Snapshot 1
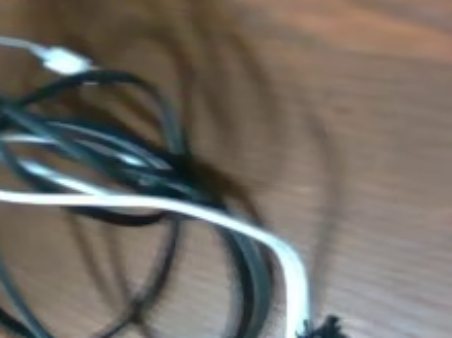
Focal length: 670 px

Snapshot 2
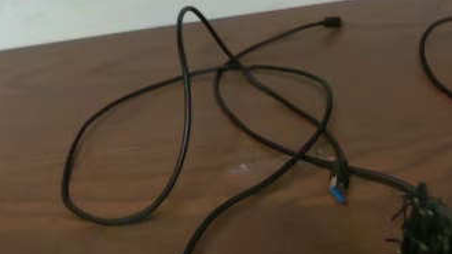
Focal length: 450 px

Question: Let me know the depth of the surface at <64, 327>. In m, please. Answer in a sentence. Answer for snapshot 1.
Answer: The camera sees the surface at <64, 327> at a depth of 0.293 meters.

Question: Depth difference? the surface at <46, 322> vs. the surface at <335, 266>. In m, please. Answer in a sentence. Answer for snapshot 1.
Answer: Seen from the camera, the surface at <46, 322> lies further off than the surface at <335, 266> by about 0.048 meters.

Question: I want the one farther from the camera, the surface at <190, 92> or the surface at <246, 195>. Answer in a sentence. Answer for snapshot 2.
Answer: Of the surface at <190, 92> and the surface at <246, 195>, the one farther from the camera is the surface at <190, 92>.

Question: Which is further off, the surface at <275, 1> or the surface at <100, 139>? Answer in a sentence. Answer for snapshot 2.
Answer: Measured from the camera, the farther of the surface at <275, 1> and the surface at <100, 139> is the surface at <275, 1>.

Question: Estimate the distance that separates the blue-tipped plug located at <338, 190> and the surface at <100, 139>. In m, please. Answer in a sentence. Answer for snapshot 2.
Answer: Taking depth into account, the blue-tipped plug located at <338, 190> and the surface at <100, 139> are 0.214 meters apart.

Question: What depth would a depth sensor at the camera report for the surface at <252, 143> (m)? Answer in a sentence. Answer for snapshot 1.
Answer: The camera is separated from the surface at <252, 143> by 0.266 meters.

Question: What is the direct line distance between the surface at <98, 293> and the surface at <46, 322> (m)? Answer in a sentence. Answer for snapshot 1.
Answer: Measured in 3D, the distance from the surface at <98, 293> to the surface at <46, 322> is 0.032 meters.

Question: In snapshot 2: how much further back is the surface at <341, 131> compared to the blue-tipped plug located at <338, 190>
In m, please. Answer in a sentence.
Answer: Relative to the blue-tipped plug located at <338, 190>, the surface at <341, 131> is further back by 0.057 meters.

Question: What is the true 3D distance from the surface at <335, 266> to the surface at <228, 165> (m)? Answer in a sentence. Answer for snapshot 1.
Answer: The distance from the surface at <335, 266> to the surface at <228, 165> is 0.055 meters.

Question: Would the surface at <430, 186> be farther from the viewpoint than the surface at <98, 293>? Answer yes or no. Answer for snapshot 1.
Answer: no

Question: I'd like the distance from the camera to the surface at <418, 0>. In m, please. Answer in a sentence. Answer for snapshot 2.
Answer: The photo places the surface at <418, 0> at a depth of 0.589 meters.

